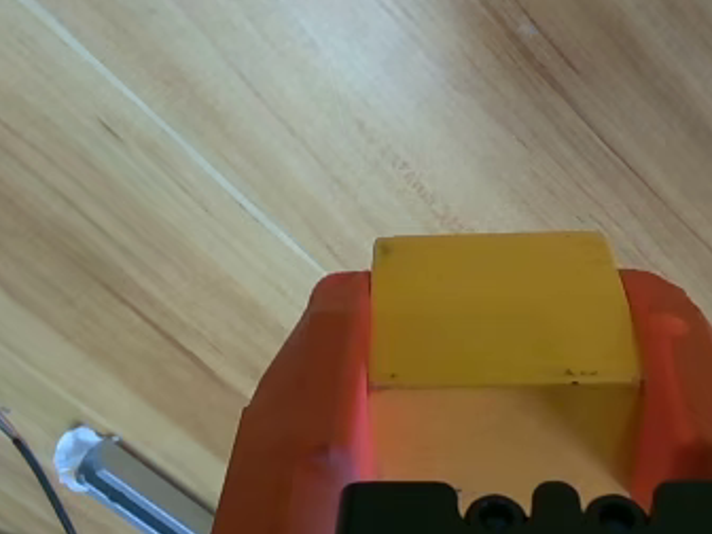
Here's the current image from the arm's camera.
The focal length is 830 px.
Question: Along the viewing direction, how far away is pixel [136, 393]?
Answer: 31.6 cm

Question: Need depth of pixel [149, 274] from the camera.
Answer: 28.8 cm

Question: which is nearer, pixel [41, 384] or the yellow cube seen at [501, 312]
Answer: The yellow cube seen at [501, 312]

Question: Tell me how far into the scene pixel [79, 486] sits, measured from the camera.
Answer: 31.9 cm

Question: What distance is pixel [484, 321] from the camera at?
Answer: 12.9 cm

